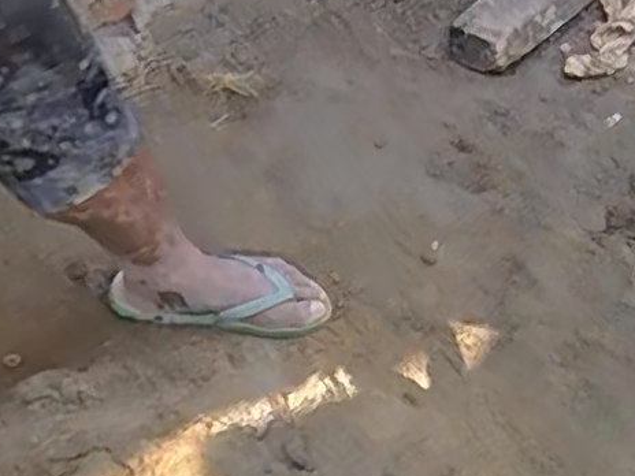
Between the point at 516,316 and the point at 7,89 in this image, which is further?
the point at 516,316

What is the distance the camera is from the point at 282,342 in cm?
109.1

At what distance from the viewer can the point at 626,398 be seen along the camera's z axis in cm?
103.3

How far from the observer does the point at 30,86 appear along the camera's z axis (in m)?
0.73

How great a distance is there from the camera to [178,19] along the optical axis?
1.49 meters

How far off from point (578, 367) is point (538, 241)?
0.23 metres

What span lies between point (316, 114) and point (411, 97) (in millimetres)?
176

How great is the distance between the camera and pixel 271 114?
1430 millimetres

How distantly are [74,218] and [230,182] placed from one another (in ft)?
1.52

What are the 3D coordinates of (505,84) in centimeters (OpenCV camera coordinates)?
(34.6, -28.4, 147.0)

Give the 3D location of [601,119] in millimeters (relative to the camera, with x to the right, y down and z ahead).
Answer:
(512, -214, 1415)

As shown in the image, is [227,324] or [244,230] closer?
[227,324]

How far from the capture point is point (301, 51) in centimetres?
155.5

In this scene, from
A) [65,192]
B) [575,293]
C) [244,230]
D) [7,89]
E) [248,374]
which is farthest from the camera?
[244,230]

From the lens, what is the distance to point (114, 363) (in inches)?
41.77

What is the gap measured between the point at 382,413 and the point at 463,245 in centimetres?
38.9

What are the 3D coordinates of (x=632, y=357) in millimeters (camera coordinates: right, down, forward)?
(430, 165, 1073)

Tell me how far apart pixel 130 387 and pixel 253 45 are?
73.7 centimetres

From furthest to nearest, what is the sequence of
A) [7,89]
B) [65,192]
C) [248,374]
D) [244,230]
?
1. [244,230]
2. [248,374]
3. [65,192]
4. [7,89]

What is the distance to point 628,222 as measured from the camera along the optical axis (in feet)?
4.09

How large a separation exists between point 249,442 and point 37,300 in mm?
491

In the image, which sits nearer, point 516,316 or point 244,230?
point 516,316

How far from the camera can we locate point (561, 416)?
1.03 m
